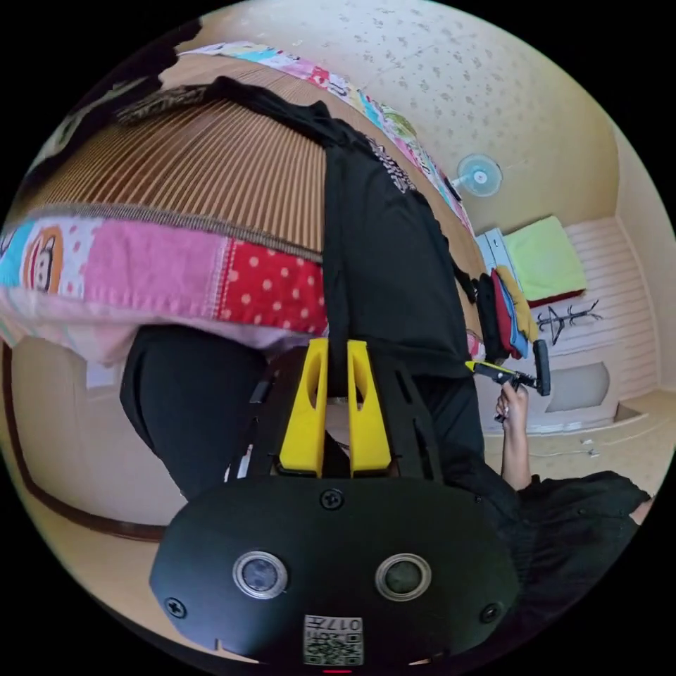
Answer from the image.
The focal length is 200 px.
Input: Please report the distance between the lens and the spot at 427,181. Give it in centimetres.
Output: I'd estimate 71 centimeters.
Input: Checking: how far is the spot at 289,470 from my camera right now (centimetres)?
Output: Around 6 centimeters.
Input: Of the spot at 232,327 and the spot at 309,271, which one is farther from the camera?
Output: The spot at 309,271 is farther.
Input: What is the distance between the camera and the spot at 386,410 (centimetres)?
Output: Its depth is about 8 centimeters.
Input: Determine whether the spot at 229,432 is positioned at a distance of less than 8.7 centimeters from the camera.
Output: No
